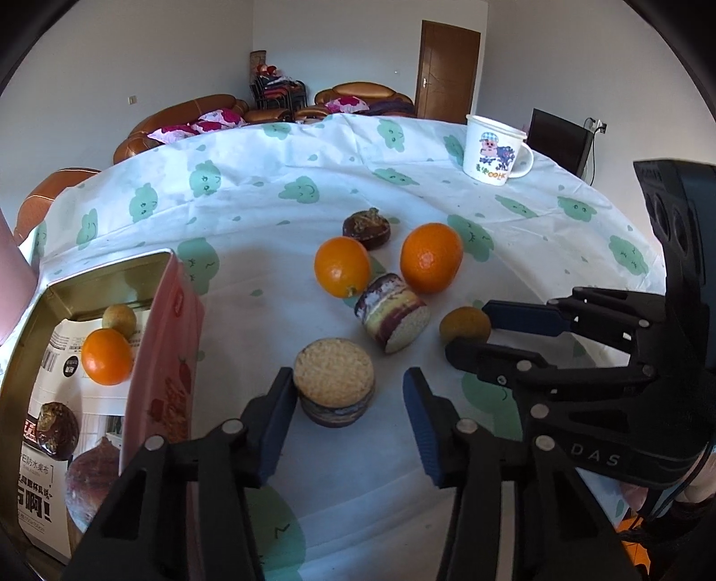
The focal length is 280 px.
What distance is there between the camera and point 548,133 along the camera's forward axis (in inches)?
46.49

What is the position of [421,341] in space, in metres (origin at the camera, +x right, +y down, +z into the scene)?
(0.041, 0.020, 0.153)

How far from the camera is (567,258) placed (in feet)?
0.751

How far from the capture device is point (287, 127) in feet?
1.050

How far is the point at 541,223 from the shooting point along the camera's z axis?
27.5 centimetres

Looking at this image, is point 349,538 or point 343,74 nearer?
point 349,538

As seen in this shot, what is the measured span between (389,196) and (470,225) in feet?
0.286

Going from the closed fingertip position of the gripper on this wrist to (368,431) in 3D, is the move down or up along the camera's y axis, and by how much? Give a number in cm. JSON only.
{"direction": "down", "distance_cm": 2.3}

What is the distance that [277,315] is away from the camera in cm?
16.2

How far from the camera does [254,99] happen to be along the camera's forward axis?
3.048 m

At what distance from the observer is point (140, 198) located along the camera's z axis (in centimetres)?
26.0

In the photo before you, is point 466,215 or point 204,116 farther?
point 204,116

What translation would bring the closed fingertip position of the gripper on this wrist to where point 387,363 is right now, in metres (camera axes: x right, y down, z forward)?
(0.020, -0.004, 0.012)

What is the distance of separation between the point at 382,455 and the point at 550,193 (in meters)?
0.437

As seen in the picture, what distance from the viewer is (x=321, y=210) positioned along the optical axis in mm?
250

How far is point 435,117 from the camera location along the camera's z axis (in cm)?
331.4

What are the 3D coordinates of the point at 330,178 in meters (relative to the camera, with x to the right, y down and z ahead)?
(-0.023, -0.149, 0.294)

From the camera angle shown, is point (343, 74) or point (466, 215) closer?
point (466, 215)

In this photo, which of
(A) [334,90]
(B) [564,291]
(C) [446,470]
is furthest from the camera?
(A) [334,90]

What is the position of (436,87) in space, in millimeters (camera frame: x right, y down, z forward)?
(1283, -3250, 2958)

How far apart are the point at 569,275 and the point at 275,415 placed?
0.281 metres

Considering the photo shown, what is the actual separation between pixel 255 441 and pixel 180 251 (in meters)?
0.194

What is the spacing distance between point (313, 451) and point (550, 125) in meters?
2.115

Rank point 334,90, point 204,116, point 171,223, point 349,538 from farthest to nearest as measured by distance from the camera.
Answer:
point 334,90 > point 204,116 > point 171,223 > point 349,538

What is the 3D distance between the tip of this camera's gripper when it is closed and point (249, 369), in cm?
5.4

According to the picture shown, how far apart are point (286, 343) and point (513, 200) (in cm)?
35.4

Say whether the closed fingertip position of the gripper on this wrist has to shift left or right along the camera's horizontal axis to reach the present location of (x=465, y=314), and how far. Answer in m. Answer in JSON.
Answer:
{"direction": "right", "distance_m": 0.064}
